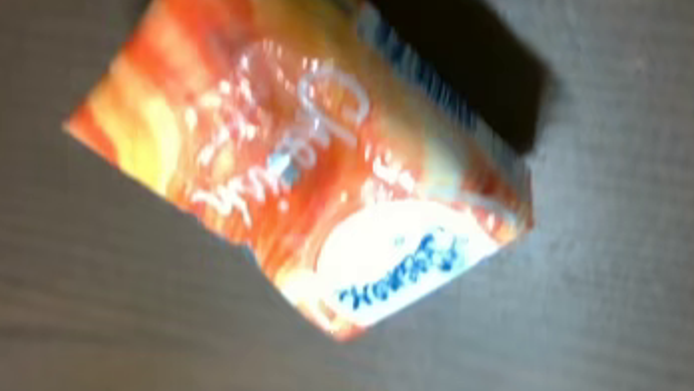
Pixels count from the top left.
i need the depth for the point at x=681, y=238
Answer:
~13.5 cm
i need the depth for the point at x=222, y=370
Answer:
~21.1 cm
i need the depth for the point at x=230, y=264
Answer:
~18.1 cm
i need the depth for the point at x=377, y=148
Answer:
~10.8 cm
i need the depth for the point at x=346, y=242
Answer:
~11.5 cm
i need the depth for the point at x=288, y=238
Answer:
~11.7 cm
